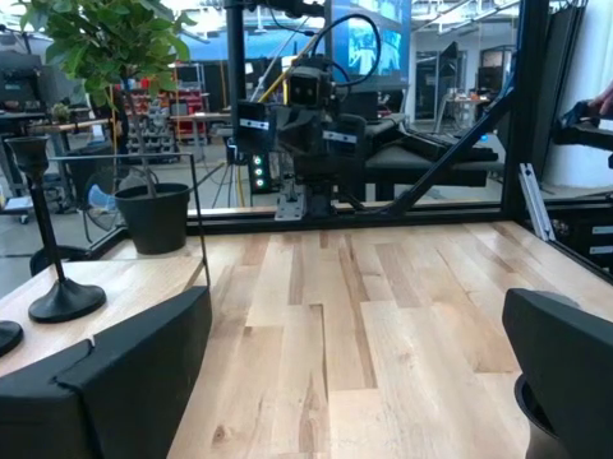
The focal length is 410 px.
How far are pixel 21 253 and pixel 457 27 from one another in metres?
3.445

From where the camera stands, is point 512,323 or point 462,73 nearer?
point 512,323

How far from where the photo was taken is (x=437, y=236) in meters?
0.636

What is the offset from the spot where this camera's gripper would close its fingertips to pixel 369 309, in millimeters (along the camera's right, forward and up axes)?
(55, 340, -67)

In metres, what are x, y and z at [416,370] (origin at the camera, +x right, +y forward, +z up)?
(0.096, 0.351, -0.122)

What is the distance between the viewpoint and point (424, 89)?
3463mm

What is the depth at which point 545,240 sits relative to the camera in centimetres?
60.2

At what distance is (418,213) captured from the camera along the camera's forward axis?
27.82 inches

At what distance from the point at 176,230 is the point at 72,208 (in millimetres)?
2639

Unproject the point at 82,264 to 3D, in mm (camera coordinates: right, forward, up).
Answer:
(-311, 584, -49)

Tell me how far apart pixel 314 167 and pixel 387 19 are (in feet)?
2.083

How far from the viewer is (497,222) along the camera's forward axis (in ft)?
2.243

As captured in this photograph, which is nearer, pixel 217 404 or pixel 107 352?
pixel 107 352

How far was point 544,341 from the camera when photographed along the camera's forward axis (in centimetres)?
8.8

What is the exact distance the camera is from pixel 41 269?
61.3cm

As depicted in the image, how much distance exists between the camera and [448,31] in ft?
10.727

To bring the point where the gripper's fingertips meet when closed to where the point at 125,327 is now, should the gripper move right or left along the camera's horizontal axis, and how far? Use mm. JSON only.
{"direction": "left", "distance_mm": 49}

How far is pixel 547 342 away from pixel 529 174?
675 millimetres

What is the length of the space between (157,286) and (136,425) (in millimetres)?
465

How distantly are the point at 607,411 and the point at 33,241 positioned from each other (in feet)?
9.979

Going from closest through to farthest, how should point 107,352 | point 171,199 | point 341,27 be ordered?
point 107,352 < point 171,199 < point 341,27

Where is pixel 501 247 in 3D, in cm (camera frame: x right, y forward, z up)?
(28.0, 58.1, -2.7)

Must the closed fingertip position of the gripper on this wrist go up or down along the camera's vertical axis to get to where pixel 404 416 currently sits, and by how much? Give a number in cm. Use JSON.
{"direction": "down", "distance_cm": 12.0}

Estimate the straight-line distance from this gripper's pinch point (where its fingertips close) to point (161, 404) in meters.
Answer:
0.053

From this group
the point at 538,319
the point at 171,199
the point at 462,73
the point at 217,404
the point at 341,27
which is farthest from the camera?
the point at 462,73

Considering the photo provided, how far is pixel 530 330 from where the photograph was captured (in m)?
0.094
